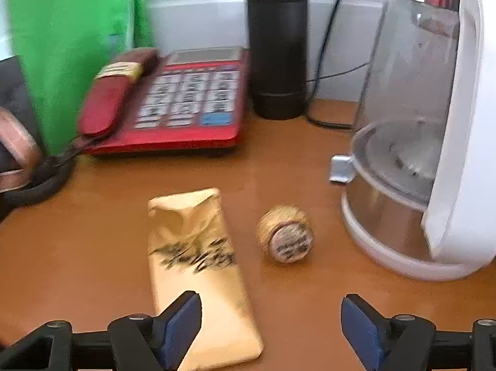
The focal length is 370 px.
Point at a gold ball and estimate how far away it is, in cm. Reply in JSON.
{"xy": [287, 234], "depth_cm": 22.2}
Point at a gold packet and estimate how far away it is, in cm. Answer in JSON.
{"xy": [198, 274], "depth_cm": 22.2}
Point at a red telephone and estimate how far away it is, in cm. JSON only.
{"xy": [174, 103], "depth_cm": 37.6}
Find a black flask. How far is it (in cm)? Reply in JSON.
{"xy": [276, 34], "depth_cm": 38.3}
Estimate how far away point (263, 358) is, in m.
0.19
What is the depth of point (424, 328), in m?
0.08
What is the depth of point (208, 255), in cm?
23.3
